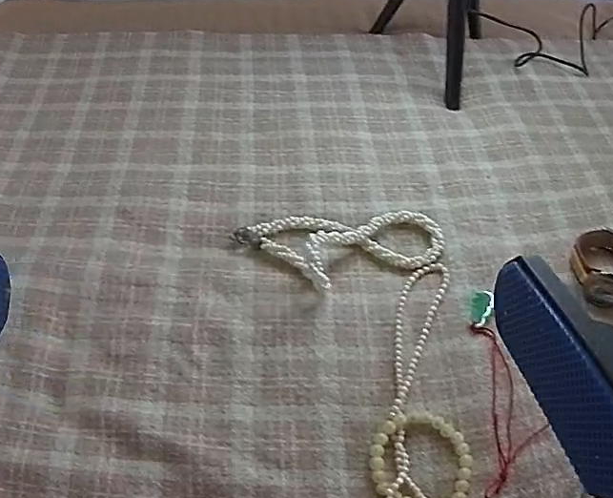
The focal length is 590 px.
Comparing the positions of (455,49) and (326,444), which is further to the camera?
(455,49)

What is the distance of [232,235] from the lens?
15.79 inches

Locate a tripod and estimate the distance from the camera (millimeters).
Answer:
[459,21], 490 millimeters

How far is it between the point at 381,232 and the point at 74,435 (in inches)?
9.53

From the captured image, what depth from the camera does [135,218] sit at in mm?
402

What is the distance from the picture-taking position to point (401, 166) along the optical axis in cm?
45.8

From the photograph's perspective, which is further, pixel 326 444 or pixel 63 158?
pixel 63 158

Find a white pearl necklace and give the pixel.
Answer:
(340, 240)

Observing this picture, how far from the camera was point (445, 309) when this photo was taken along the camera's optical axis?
37.4cm

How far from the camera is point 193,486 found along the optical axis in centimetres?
29.2

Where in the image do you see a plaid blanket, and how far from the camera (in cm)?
(150,155), 44.5 cm

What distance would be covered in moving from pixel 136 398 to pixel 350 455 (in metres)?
0.121

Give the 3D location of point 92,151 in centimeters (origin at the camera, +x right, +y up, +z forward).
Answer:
(-17.0, 7.4, 44.3)

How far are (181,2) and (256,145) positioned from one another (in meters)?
0.257

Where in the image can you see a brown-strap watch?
(612, 264)

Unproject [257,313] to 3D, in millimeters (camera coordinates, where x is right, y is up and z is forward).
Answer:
(-29, -40, 365)

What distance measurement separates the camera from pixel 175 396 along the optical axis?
32.4cm

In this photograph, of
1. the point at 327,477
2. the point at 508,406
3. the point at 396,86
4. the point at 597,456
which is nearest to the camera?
the point at 597,456

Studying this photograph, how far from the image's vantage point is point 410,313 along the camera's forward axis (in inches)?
14.69

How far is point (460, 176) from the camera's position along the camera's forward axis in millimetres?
452

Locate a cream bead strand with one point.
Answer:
[421, 460]

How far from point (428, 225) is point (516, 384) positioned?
0.437 ft
